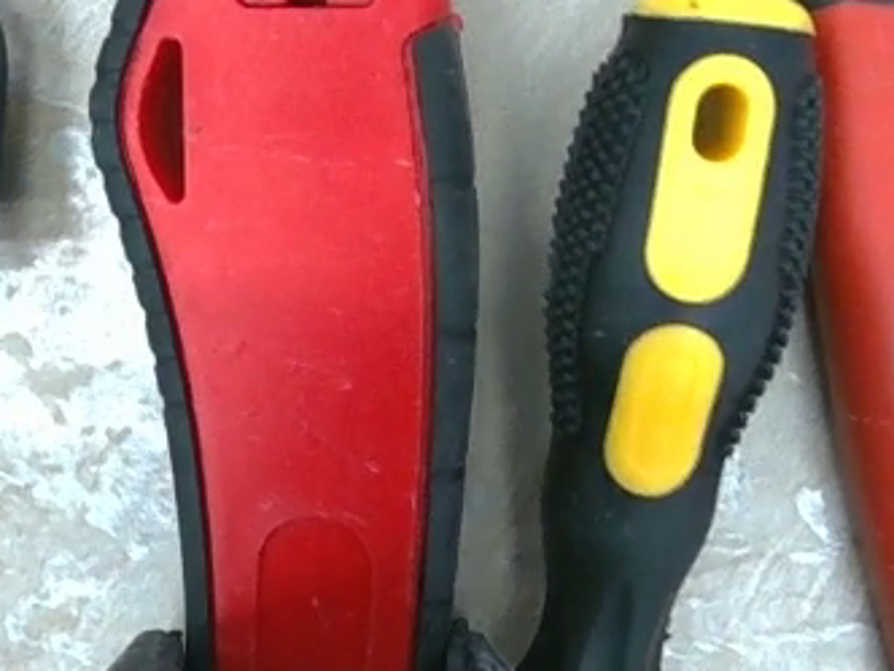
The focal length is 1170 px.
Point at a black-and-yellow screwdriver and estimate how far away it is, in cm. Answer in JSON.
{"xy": [682, 211], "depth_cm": 11.1}
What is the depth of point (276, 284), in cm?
11.9
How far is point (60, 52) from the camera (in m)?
0.139
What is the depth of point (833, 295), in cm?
12.4
